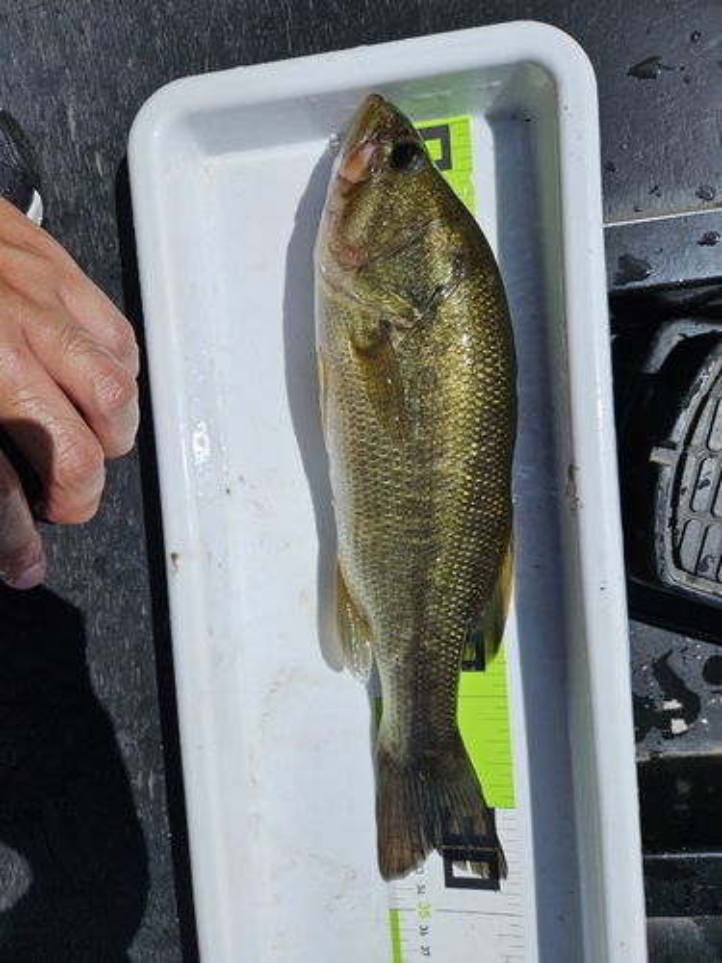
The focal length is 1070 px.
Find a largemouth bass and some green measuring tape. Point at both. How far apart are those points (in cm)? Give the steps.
Largemouth bass: at (414, 470), depth: about 44.6 cm
Green measuring tape: at (491, 678), depth: about 49.3 cm
Gap across the image: about 10.2 cm
Depth gap = 49.3 - 44.6 = 4.7 cm
Distance = sqrt(gap across the image^2 + depth gap^2) = sqrt(10.2^2 + 4.7^2) = 11.2 cm
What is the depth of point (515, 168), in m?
0.491
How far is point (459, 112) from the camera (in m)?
0.488
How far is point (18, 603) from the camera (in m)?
0.533
